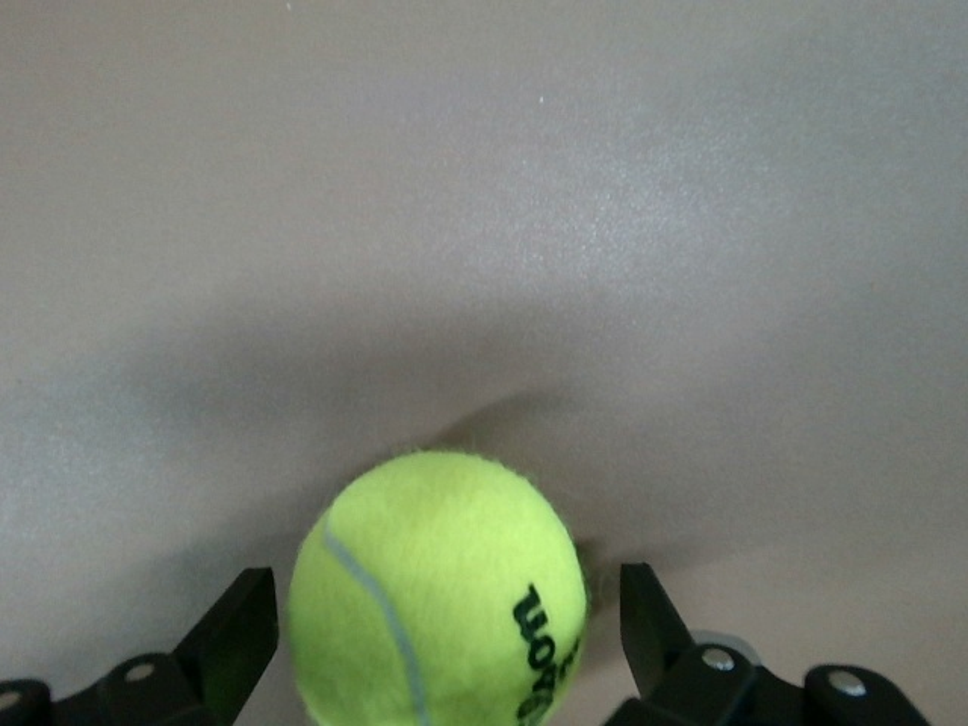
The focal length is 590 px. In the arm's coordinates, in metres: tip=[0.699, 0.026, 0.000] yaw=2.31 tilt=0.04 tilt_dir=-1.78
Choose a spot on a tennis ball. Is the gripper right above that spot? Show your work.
Tennis ball: at (437, 593)
Spot straight below the gripper: (448, 578)
Gap right in the picture ≈ 0.002 m
Gap up in the picture ≈ 0.021 m, ignoring height (the point only appears below the landing spot because of the viewpoint)
Picture right, in the arm's axes = (cos(yaw), sin(yaw)) = (cos(2.31), sin(2.31)) = (-0.674, 0.739)
Picture up, in the arm's axes = (-sin(yaw), cos(yaw)) = (-0.739, -0.674)
Move = gap right · picture right + gap up · picture up = 0.002 · (-0.674, 0.739) + 0.021 · (-0.739, -0.674) = (-0.017, -0.013) m
Target = tip + move = (0.699, 0.026) + (-0.017, -0.013) = (0.682, 0.013) m
Distance to move = √((-0.017)² + (-0.013)²) = 0.021 m
Lined up (within 0.02 m)? 0.021 ≥ 0.02, so no
